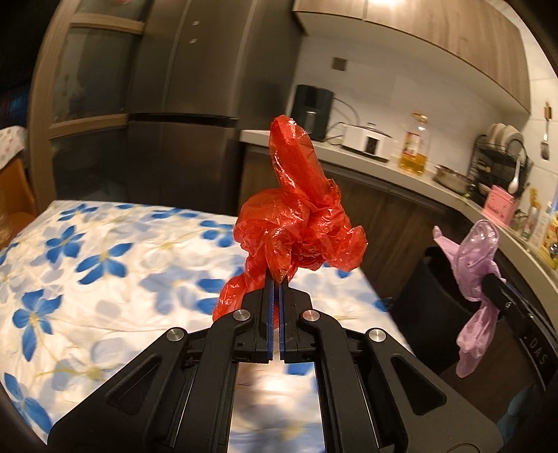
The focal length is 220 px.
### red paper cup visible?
no

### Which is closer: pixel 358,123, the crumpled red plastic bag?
the crumpled red plastic bag

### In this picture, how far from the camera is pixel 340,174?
78.5 cm

